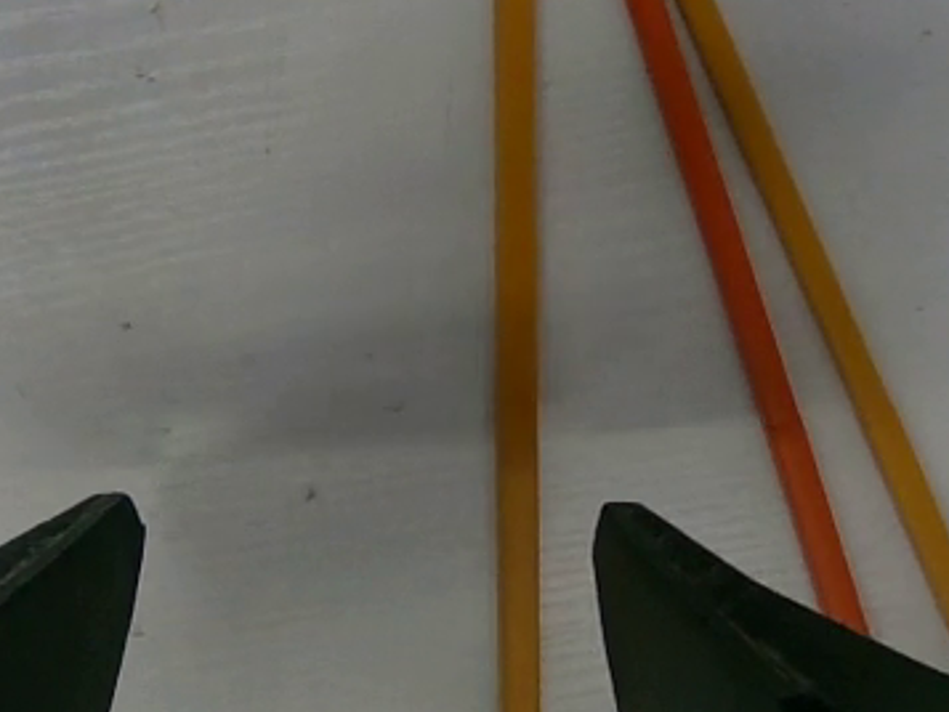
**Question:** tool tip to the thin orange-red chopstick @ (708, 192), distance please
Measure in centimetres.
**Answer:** 7 cm

